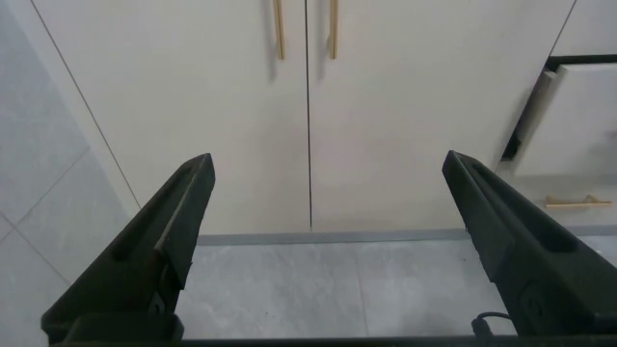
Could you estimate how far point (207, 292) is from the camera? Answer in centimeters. 79.9 cm.
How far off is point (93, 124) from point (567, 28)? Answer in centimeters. 83.7 cm.
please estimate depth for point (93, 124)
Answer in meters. 0.596 m.
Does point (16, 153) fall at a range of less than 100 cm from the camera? Yes.
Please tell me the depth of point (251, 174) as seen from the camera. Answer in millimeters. 680 mm.
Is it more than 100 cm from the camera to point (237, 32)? No.
